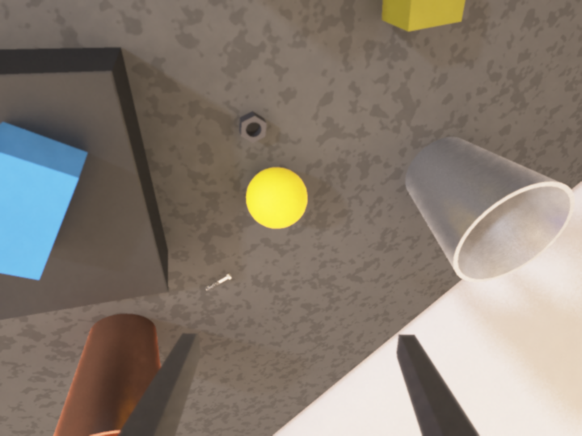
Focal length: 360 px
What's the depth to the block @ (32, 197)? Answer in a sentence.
The block @ (32, 197) has a depth from the camera of 16.0cm.
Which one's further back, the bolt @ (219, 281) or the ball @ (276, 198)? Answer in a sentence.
Comparing how far the bolt @ (219, 281) and the ball @ (276, 198) are from the camera, the farther is the bolt.
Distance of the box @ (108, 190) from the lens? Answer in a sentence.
The box @ (108, 190) sits 19.4cm from the camera.
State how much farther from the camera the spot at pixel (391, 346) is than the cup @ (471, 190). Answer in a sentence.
Along the depth axis, the spot at pixel (391, 346) lies beyond the cup @ (471, 190) by 32.8cm.
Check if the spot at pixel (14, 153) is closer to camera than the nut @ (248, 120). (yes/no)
yes
